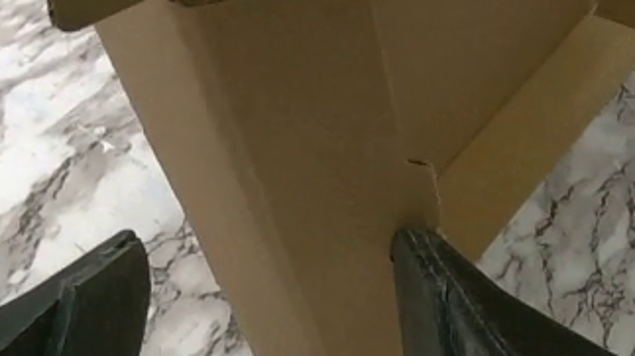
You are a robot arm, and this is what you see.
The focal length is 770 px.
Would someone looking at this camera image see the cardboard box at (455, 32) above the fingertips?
yes
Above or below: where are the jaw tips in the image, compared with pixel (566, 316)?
above
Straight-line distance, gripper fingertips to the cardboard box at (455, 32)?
10.4 cm
